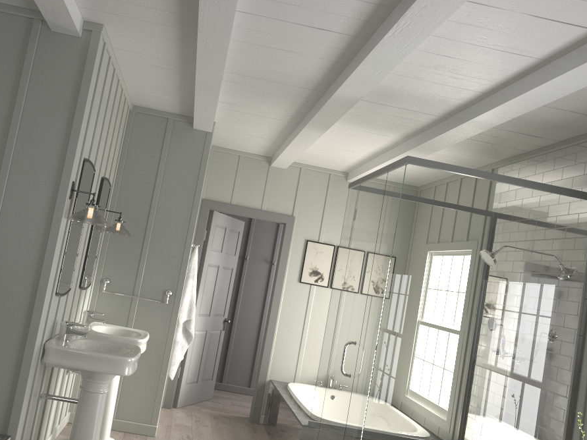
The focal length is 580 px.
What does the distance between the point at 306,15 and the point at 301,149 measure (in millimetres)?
2436

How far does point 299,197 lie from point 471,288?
3025 millimetres

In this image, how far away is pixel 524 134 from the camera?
4.12 metres

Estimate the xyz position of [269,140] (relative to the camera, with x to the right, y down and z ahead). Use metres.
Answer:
(-0.23, -0.75, 5.52)

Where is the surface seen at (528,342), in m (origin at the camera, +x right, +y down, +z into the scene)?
(1.36, 0.71, 3.54)

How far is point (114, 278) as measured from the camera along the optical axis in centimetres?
491

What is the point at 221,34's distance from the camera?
9.65ft

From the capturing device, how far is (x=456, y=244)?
138 inches

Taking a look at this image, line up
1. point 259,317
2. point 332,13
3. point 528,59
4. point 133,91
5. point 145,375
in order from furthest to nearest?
point 259,317
point 145,375
point 133,91
point 528,59
point 332,13

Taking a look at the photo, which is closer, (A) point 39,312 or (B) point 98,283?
(A) point 39,312

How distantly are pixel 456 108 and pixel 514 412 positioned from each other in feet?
6.09

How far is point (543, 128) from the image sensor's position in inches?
154

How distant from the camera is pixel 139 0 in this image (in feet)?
9.55

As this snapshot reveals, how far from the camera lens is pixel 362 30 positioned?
2885 mm

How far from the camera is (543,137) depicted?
4.12 m

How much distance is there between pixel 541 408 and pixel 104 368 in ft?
8.37

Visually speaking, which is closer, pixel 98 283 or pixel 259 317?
pixel 98 283

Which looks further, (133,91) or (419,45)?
(133,91)

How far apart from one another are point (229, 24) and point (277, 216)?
353 cm

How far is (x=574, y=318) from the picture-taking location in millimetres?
3597

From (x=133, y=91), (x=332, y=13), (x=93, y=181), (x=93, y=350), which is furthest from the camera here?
(x=133, y=91)

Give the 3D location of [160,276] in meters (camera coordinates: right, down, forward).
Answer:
(-1.16, 0.49, 4.98)

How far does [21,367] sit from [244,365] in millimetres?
4486
